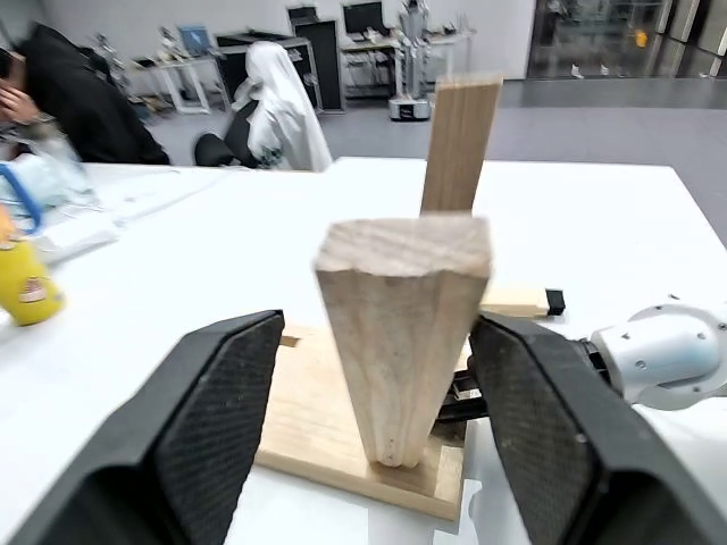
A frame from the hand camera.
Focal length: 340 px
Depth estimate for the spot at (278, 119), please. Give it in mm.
1294
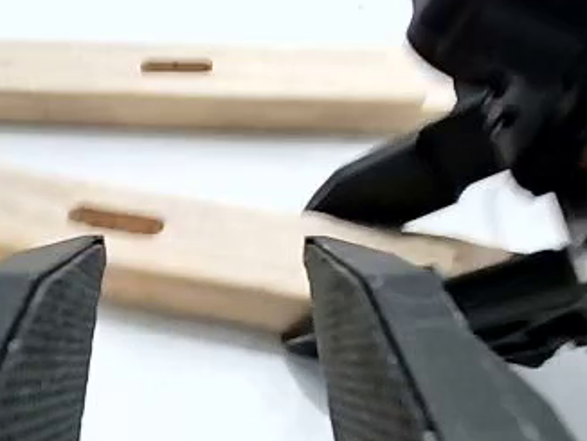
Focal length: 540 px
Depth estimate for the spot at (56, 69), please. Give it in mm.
234
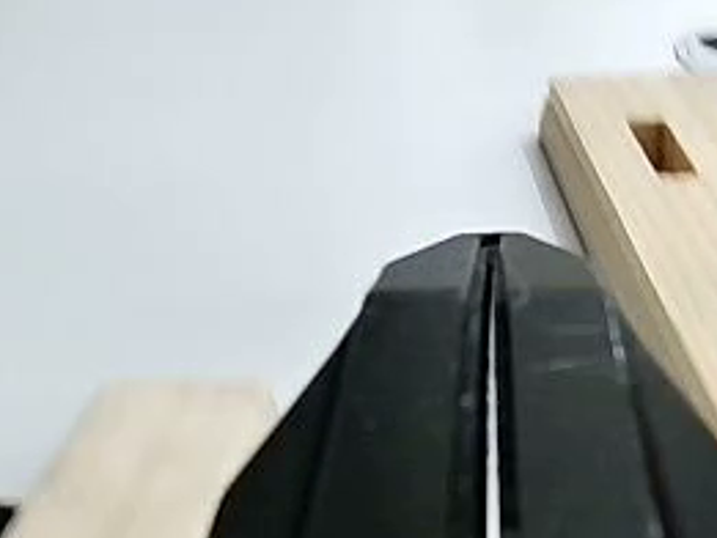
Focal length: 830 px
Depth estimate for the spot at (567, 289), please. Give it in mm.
79
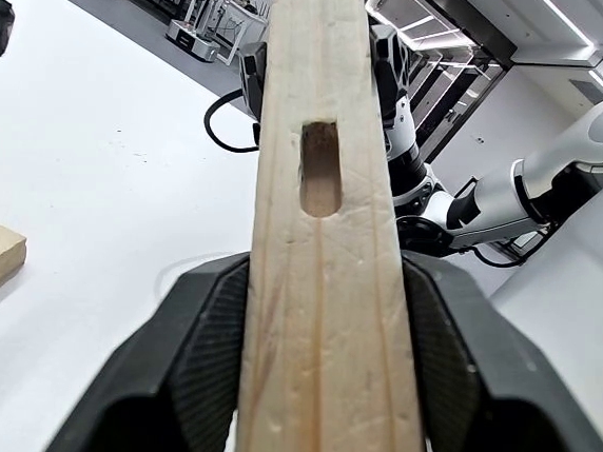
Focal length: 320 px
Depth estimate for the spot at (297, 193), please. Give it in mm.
90
